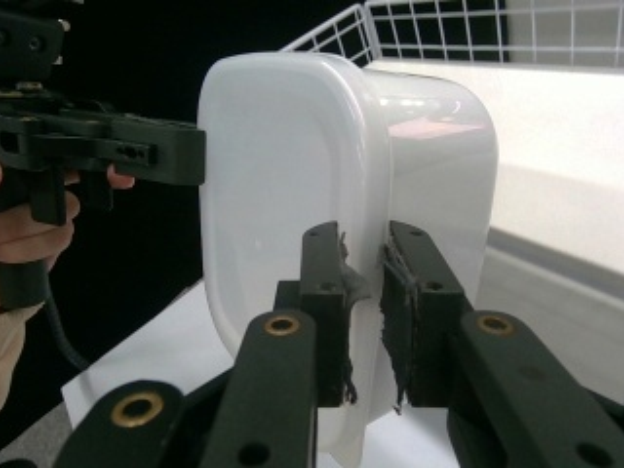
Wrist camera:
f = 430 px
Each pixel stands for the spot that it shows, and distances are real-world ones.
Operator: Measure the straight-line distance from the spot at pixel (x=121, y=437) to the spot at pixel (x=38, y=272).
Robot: 23.0 cm.
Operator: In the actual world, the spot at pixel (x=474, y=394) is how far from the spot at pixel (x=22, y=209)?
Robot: 23.4 cm.
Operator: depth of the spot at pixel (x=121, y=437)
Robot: 5.1 cm.
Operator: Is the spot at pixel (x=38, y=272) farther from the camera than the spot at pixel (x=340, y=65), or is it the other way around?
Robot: The spot at pixel (x=38, y=272).
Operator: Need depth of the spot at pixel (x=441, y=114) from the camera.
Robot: 14.0 cm.
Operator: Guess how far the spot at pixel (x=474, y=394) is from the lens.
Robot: 6.6 cm.
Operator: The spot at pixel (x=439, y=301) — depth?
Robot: 7.3 cm.
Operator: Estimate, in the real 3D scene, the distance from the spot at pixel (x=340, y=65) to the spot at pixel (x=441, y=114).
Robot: 4.5 cm.
